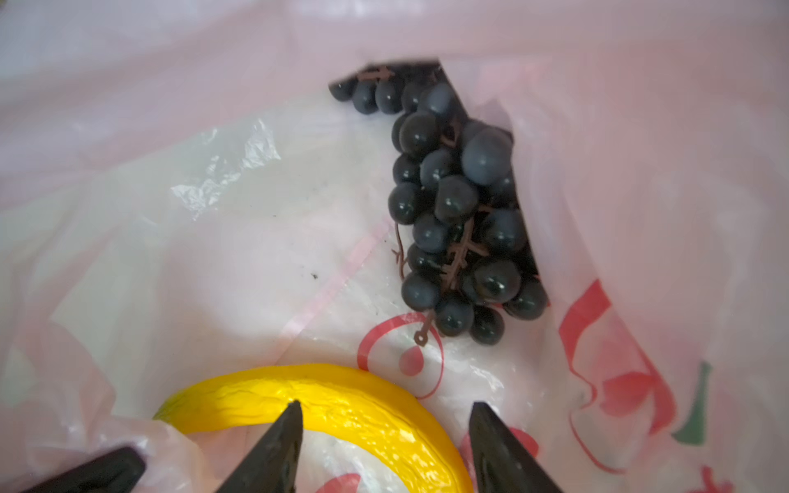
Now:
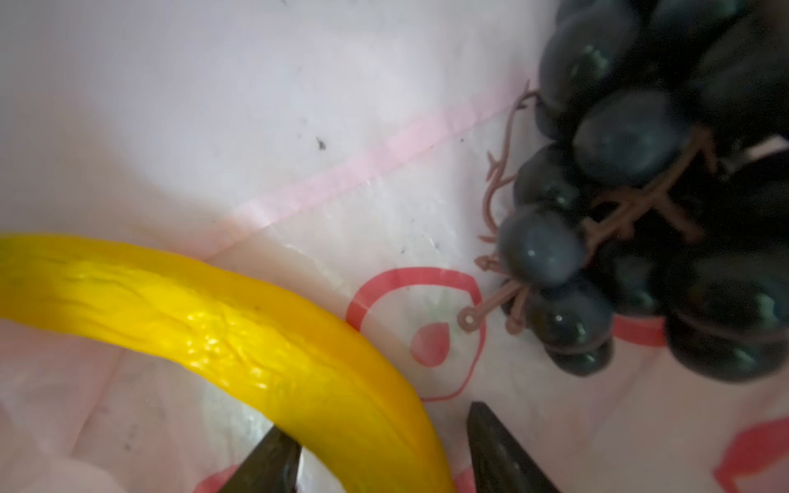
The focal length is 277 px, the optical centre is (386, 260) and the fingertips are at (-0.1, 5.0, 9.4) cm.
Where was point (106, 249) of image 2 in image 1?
[229, 377]
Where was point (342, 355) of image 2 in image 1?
[355, 385]
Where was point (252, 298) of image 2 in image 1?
[302, 373]
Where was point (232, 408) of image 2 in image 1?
[313, 448]
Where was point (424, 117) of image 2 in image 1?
[361, 238]
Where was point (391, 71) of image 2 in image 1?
[336, 222]
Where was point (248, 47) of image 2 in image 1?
[262, 242]
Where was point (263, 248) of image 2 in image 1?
[302, 345]
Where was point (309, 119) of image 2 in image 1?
[304, 265]
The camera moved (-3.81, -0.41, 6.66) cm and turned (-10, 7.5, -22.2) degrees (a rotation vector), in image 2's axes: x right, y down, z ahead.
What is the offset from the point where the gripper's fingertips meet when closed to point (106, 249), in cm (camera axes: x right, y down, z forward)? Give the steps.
Same point in image 1: (229, 377)
Lens distortion: small, but non-square pixels can throw off triangulation
Depth by eye ≈ 7.5 cm
Right of the camera = (x − centre x) × depth / focal length = (106 − 386) × 7.5 / 277 = -7.6 cm
Down from the camera = (y − centre y) × depth / focal length = (249 − 260) × 7.5 / 277 = -0.3 cm
Offset = (right, down, depth) − fingertips = (-7.6, -0.3, 7.5) − (-0.1, 5.0, 9.4) = (-7.5, -5.3, -1.9) cm
If I closed now, would that point be between the fingertips? no
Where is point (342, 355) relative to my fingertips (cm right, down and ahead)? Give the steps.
Same point in image 1: (355, 385)
Lens distortion: small, but non-square pixels can throw off triangulation
Depth by eye ≈ 7.4 cm
Right of the camera = (x − centre x) × depth / focal length = (342 − 386) × 7.4 / 277 = -1.2 cm
Down from the camera = (y − centre y) × depth / focal length = (355 − 260) × 7.4 / 277 = 2.5 cm
Offset = (right, down, depth) − fingertips = (-1.2, 2.5, 7.4) − (-0.1, 5.0, 9.4) = (-1.1, -2.5, -2.0) cm
If I closed now, would that point be between the fingertips? no
